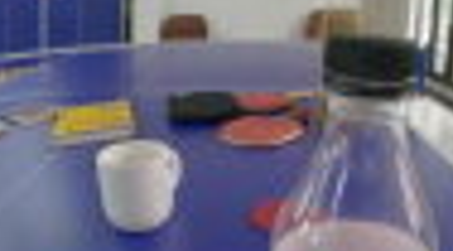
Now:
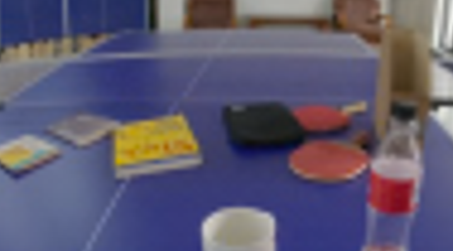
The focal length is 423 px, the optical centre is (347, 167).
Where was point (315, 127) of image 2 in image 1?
[255, 108]
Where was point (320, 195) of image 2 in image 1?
[244, 156]
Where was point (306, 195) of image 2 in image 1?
[229, 156]
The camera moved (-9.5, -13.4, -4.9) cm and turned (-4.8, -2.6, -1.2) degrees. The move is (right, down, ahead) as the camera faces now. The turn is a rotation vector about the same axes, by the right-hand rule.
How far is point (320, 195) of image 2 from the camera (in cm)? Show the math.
In image 1: (244, 156)
Lens distortion: small
Corrected for the turn = (244, 156) rotated by (4.8, 2.6, 1.2) degrees = (264, 119)
Disparity in y = 119 - 195 = -76 px
Pixels from centre = 119 - 167 = -48 px
Depth = (focal length * move down - pixels from centre * move ahead) / disparity = (423 * (-13.4) - (-48) * (-4.9)) / (-76) = (-5668.2 - 235.2) / (-76) = -5903.4 / (-76) = 77.7 cm
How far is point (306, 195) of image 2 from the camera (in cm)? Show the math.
In image 1: (229, 156)
Lens distortion: small
Corrected for the turn = (229, 156) rotated by (4.8, 2.6, 1.2) degrees = (249, 118)
Disparity in y = 118 - 195 = -77 px
Pixels from centre = 118 - 167 = -49 px
Depth = (focal length * move down - pixels from centre * move ahead) / disparity = (423 * (-13.4) - (-49) * (-4.9)) / (-77) = (-5668.2 - 240.1) / (-77) = -5908.3 / (-77) = 76.7 cm
